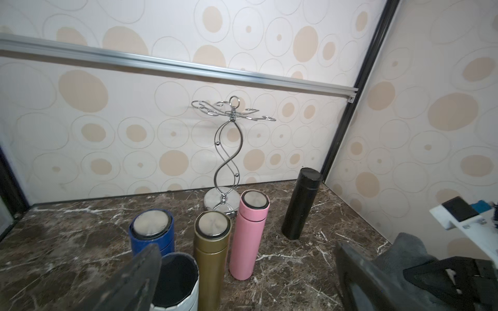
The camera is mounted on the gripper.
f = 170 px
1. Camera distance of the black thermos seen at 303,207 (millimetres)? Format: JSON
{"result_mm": 512}
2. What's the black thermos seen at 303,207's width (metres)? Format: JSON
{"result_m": 0.063}
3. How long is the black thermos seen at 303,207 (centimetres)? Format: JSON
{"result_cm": 23.0}
